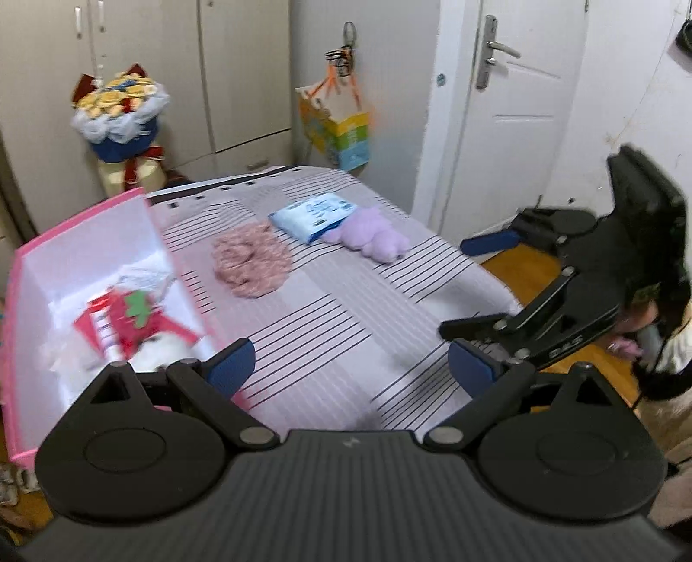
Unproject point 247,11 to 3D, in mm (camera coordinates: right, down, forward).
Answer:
(-343, -862, 796)

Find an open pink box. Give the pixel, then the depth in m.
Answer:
(82, 225), 0.305 m

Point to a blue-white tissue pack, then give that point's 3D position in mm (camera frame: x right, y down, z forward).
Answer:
(314, 216), at (-51, -73, 468)

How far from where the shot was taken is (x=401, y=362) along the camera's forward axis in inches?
12.84

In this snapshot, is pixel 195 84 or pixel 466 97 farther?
pixel 195 84

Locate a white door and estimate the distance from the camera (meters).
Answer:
[510,108], 0.873 meters

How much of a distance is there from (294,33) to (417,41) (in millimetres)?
614

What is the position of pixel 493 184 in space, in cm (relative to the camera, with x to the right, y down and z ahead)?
(52.7, -30.2, 107.1)

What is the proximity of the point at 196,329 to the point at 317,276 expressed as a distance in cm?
16.7

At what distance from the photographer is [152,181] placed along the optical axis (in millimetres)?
748

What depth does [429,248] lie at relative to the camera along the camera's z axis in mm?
473

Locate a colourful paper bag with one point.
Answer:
(342, 134)

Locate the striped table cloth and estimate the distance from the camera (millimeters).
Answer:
(346, 311), 375 millimeters

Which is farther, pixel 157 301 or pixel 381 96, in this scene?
pixel 381 96

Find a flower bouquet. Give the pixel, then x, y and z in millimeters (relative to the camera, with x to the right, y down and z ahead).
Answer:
[119,117], at (-525, -343, 542)

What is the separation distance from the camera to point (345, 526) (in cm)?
3.8

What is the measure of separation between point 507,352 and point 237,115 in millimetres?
1164

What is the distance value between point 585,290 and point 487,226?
3.830 ft

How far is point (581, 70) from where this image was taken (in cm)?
96.5

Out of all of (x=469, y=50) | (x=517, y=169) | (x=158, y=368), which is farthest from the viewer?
(x=517, y=169)

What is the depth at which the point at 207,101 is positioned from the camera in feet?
3.018

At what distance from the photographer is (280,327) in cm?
35.3

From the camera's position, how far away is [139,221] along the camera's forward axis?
0.363m
